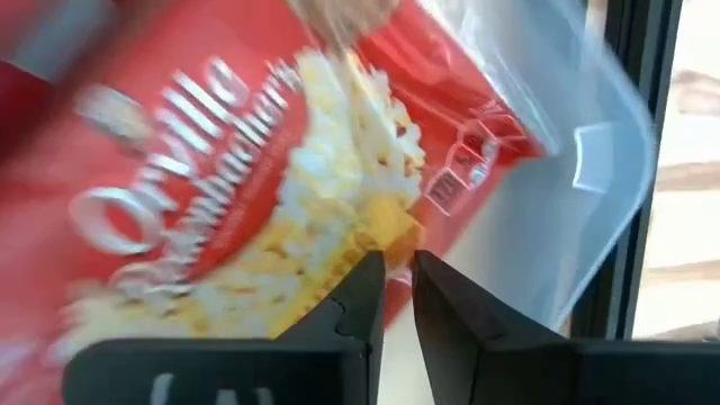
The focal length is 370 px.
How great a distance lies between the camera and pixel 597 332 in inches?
6.97

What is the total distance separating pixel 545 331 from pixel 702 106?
8.04 inches

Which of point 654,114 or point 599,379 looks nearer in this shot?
point 599,379

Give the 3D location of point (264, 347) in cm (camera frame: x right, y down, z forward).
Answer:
(-0.9, 1.4, 3.4)

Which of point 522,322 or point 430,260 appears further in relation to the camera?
point 430,260

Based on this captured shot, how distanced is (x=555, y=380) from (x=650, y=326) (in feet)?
0.733

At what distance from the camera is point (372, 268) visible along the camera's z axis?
9.1 centimetres

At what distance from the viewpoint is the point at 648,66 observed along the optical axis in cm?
16.1

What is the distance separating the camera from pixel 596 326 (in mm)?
177

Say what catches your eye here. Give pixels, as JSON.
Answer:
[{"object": "red bag", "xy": [225, 225]}]

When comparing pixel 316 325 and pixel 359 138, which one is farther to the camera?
pixel 359 138

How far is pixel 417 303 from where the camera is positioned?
95mm

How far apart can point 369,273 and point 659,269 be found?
7.80 inches

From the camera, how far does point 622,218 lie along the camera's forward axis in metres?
0.171

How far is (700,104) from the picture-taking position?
0.609ft

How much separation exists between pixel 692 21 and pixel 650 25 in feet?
0.129

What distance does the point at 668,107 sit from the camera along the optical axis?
0.178 metres

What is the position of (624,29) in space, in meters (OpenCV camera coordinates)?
(0.114, -0.076, 0.157)
